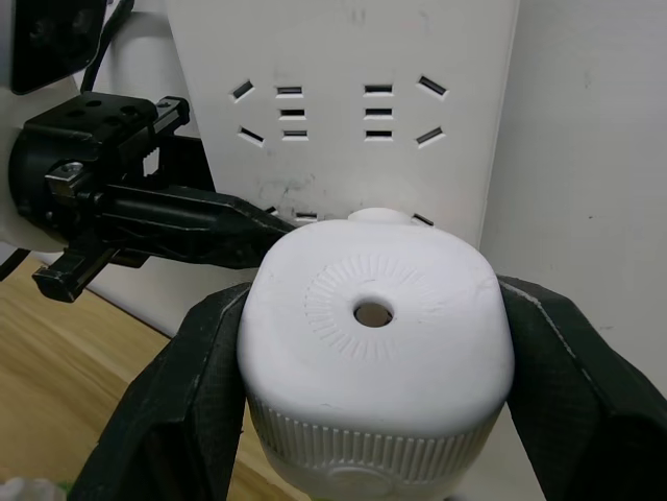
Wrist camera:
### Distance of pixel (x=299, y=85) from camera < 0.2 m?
Yes

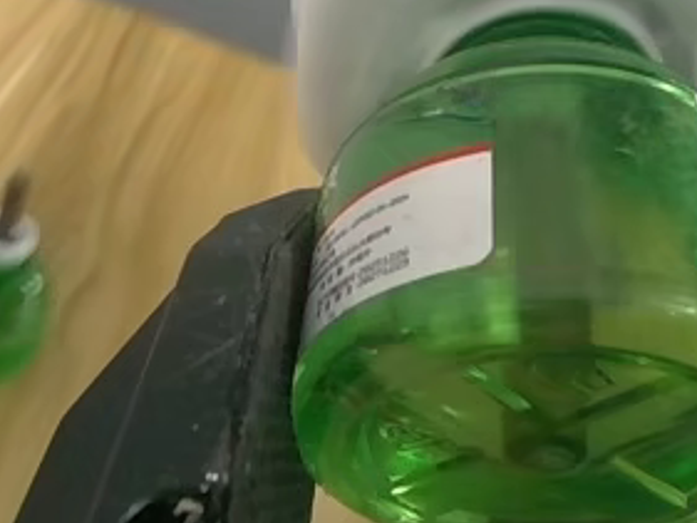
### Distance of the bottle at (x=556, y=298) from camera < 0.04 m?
No

